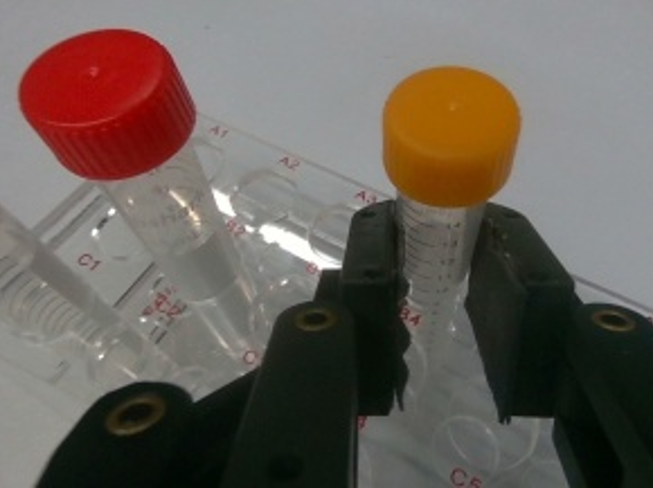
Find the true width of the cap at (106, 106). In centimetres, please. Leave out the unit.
1.9
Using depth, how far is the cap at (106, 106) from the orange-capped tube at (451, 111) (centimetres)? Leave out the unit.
4.5
